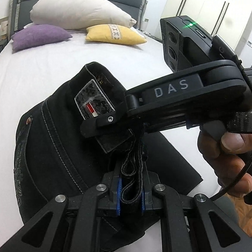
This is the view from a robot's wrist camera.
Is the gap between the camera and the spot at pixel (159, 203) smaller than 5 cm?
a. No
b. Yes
a
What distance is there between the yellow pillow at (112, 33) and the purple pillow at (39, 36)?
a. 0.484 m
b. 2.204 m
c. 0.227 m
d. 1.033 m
a
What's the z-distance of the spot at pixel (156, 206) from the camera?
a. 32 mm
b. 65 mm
b
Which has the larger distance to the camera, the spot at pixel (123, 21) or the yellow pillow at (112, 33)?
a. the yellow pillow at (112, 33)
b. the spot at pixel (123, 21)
b
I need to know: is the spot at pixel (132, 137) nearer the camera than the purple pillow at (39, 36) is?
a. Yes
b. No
a
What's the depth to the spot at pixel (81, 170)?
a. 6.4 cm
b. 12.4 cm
b
